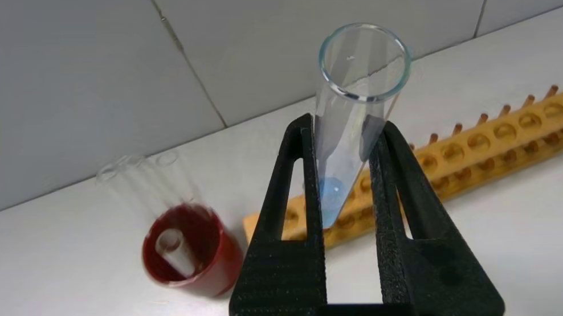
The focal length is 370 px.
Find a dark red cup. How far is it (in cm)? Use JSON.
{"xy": [190, 217], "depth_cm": 38.1}
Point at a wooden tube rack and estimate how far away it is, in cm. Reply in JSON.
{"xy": [518, 139], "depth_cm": 36.8}
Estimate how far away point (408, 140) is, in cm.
48.3
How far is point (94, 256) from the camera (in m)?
0.46
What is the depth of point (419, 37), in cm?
52.4
